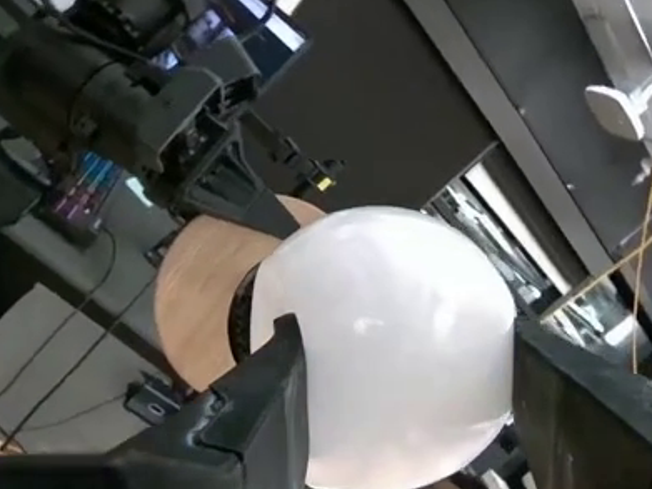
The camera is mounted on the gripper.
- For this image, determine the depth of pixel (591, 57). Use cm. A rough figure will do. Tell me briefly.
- Depth: 335 cm.
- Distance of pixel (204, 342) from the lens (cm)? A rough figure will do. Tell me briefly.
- Roughly 35 cm from the viewpoint.
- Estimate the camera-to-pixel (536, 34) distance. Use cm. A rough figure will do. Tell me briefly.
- It's about 324 cm away.
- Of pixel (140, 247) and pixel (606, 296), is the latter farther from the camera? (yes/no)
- Yes
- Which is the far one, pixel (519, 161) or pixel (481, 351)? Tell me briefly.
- Pixel (519, 161) sits farther back.
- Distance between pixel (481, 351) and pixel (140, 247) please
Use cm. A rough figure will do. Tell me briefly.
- About 101 cm apart.
